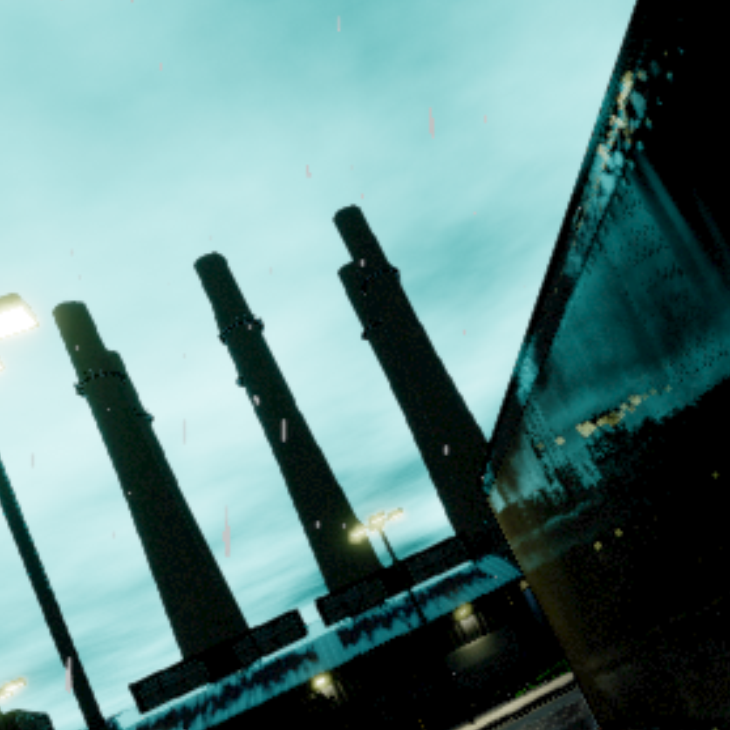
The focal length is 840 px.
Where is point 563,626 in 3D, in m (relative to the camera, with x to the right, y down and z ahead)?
(1.88, 2.45, 7.41)

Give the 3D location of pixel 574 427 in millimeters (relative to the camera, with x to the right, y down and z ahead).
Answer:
(1328, 394, 5109)

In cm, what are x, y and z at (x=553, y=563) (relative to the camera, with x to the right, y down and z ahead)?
(164, 171, 689)

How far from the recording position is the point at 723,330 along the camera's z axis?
3.08 meters

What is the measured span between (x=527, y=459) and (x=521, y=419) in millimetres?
437

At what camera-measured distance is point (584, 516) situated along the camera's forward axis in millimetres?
5570

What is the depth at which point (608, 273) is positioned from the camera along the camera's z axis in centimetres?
388

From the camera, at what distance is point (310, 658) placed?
4652 centimetres

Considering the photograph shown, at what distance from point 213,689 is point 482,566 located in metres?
17.3

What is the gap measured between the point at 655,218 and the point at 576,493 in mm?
2688

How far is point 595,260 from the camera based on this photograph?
156 inches

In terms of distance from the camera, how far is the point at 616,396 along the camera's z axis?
430 centimetres

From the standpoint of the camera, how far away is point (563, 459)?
5.54 m

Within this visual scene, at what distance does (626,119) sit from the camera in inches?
128

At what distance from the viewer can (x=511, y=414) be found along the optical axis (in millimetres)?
6325

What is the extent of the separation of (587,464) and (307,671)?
42.8 metres
